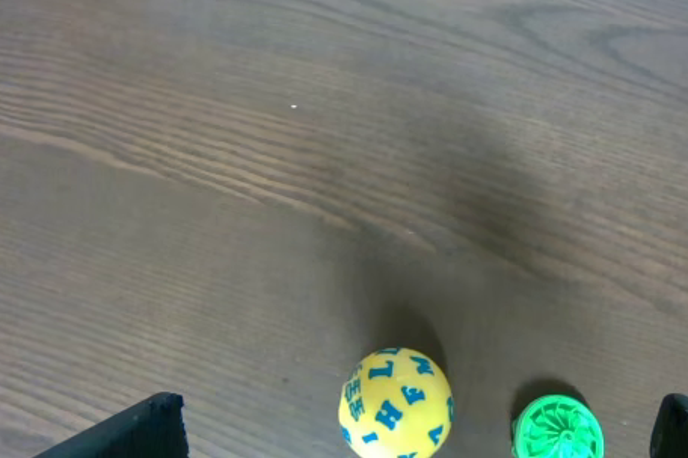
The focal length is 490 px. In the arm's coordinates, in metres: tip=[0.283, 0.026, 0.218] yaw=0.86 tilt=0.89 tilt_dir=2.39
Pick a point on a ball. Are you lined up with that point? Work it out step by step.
Ball: pixel (397, 396)
Going straight down, the gripper lands at: (391, 453)
Error right in the picture ≈ 0.002 m
Error up in the picture ≈ 0.027 m
Picture right, in the arm's axes = (cos(yaw), sin(yaw)) = (cos(0.86), sin(0.86)) = (0.652, 0.758)
Picture up, in the arm's axes = (-sin(yaw), cos(yaw)) = (-0.758, 0.652)
Move = error right × picture right + error up × picture up = 0.002 × (0.652, 0.758) + 0.027 × (-0.758, 0.652) = (-0.019, 0.019) m
Target = tip + move = (0.283, 0.026) + (-0.019, 0.019) = (0.264, 0.045) m
Length of the move = √((-0.019)² + 0.019²) = 0.027 m
Lined up (within 0.02 m)? 0.027 ≥ 0.02, so no
